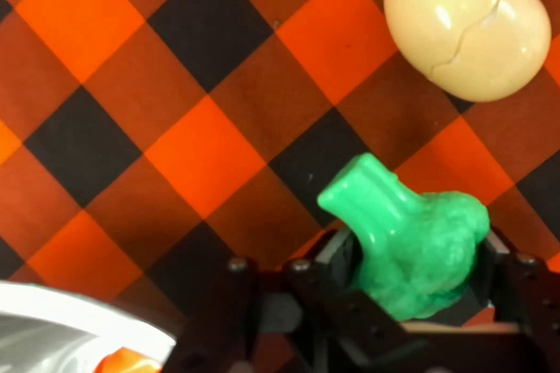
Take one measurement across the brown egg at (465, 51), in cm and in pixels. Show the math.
True size ≈ 5.2 cm
Edges: (400, 51), (548, 51)
Apparent size = 548 - 400 = 148 px
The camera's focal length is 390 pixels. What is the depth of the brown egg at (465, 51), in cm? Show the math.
Distance from the camera = focal length * true size / apparent size = 390 * 5.2 / 148 = 13.7 cm
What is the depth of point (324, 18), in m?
0.172
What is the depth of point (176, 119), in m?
0.181
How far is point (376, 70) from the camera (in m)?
0.176
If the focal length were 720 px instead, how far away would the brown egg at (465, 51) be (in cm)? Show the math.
Distance from the camera = focal length * true size / apparent size = 720 * 5.2 / 148 = 25.3 cm
